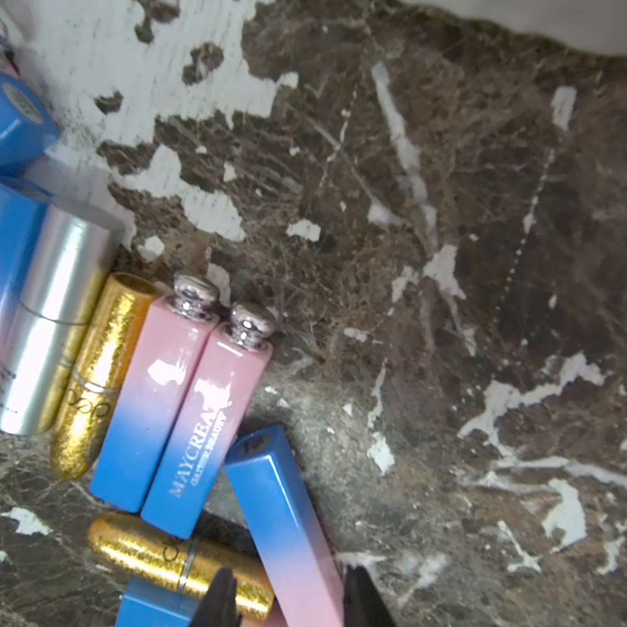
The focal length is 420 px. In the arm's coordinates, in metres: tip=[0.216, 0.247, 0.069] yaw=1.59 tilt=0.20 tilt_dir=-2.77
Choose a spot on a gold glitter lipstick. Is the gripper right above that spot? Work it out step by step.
Gold glitter lipstick: pixel (148, 548)
Going straight down, the gripper lands at: (302, 414)
Offset right in the image ≈ -0.056 m
Offset up in the image ≈ -0.045 m
Image right, in the arm's axes = (cos(yaw), sin(yaw)) = (cos(1.59), sin(1.59)) = (-0.019, 1.000)
Image up, in the arm's axes = (-sin(yaw), cos(yaw)) = (-1.000, -0.019)
Move = offset right * image right + offset up * image up = -0.056 * (-0.019, 1.000) + (-0.045) * (-1.000, -0.019) = (0.046, -0.055) m
Target = tip + move = (0.216, 0.247) + (0.046, -0.055) = (0.262, 0.192) m
Distance to move = sqrt(0.046^2 + (-0.055)^2) = 0.072 m
Lined up (within 0.02 m)? 0.072 >= 0.02, so no
